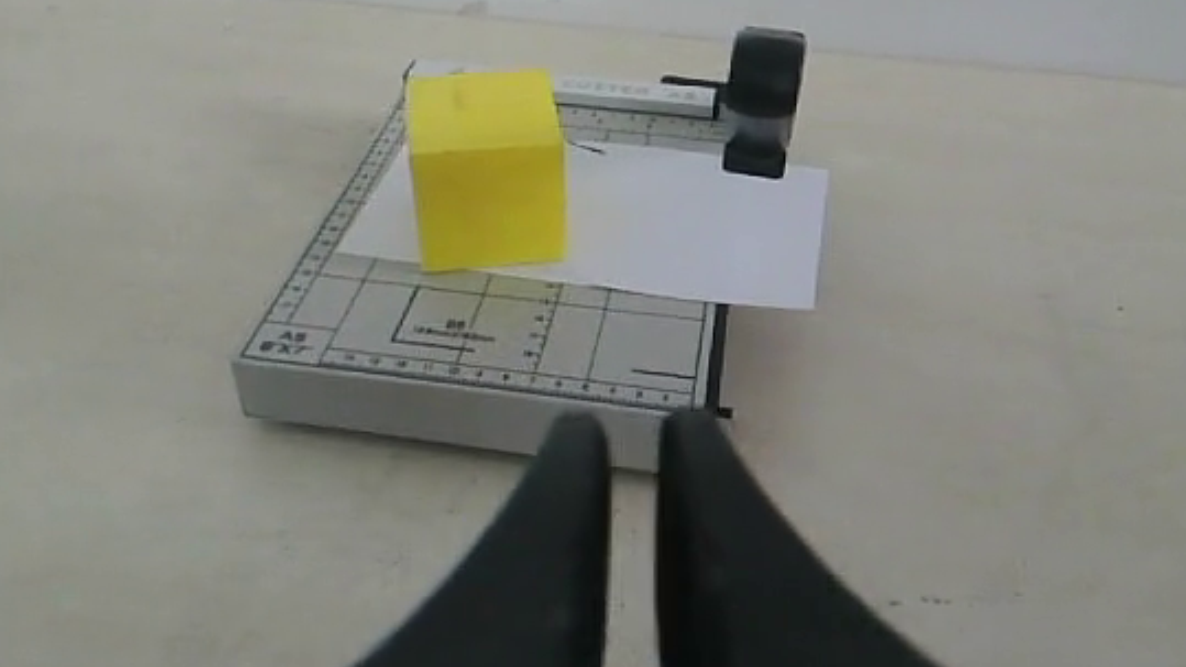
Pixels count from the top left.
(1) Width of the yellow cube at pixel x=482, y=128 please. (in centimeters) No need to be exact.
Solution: roughly 6 cm
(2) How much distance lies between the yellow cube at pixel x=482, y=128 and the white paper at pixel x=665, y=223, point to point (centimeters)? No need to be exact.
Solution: roughly 10 cm
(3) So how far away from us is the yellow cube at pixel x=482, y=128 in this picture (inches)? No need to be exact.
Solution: roughly 17 in
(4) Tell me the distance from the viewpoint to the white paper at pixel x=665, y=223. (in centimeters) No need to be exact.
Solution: roughly 48 cm
